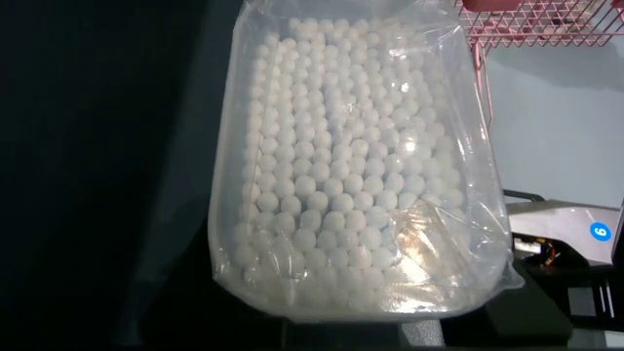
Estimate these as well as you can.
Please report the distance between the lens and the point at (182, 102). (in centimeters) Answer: Depth: 18.9 centimeters.
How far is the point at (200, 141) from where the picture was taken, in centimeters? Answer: I'd say 17.9 centimeters.
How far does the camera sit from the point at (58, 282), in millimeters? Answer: I'd estimate 154 millimeters.
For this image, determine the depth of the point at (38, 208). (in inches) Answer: Roughly 6.6 inches.
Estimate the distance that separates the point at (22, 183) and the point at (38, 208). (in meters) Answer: Looks like 0.019 meters.
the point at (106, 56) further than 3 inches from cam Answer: Yes.
